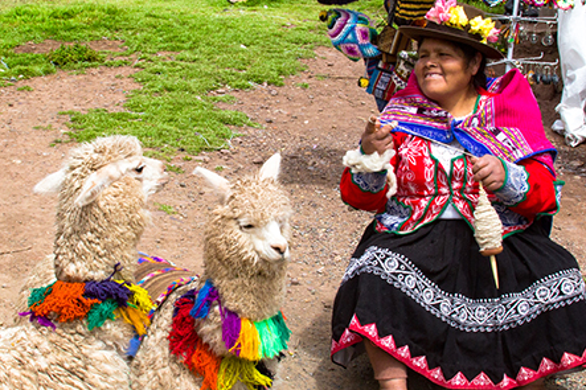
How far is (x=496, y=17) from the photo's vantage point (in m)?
6.50

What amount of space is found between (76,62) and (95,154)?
16.0 feet

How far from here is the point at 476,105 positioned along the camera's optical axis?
3465mm

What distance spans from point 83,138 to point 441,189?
129 inches

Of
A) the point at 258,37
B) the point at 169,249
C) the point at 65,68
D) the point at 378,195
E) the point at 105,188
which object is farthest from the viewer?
the point at 258,37

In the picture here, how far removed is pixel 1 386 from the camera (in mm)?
2675

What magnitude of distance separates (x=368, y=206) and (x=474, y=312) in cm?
58

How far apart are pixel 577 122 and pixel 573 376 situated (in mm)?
3863

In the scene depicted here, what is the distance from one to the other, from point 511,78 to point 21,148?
358 centimetres

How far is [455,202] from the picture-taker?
342 centimetres

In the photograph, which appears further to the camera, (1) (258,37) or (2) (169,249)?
(1) (258,37)

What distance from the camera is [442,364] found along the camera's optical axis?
131 inches

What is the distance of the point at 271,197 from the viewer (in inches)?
119

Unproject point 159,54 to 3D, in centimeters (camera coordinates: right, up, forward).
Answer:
(-129, 136, 811)

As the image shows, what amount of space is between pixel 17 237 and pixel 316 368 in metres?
1.90

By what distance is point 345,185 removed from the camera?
337 centimetres

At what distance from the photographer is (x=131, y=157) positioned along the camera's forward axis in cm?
295

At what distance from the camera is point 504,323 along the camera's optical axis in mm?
3354

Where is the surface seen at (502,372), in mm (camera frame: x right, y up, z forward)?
(808, -684, 3335)

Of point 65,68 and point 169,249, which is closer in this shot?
point 169,249

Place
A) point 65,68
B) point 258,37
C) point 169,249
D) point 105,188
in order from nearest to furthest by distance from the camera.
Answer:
point 105,188, point 169,249, point 65,68, point 258,37

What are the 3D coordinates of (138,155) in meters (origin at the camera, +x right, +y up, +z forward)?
(-0.55, 0.14, 2.99)
